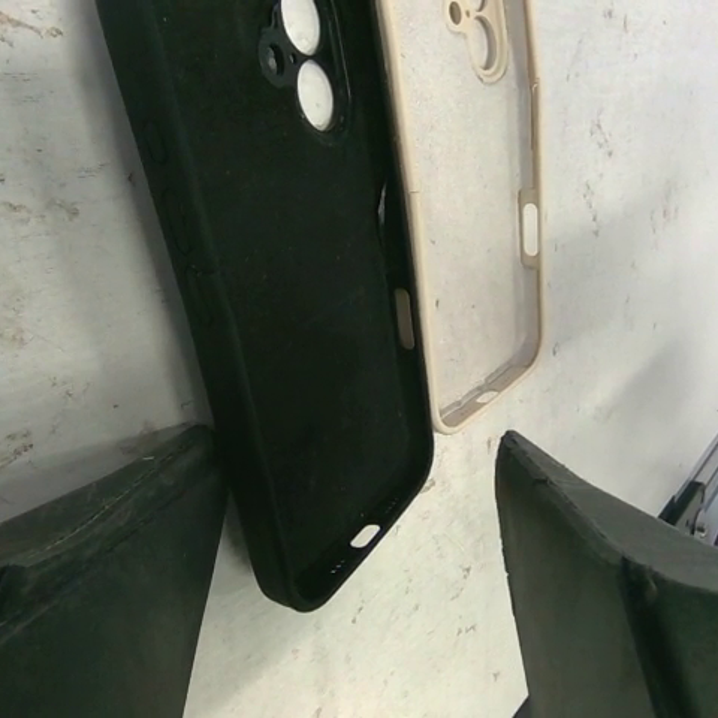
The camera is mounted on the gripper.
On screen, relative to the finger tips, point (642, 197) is higher.
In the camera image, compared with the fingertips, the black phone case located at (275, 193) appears higher.
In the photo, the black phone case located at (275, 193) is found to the left of the gripper.
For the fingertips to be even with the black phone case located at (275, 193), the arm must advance 45 mm.
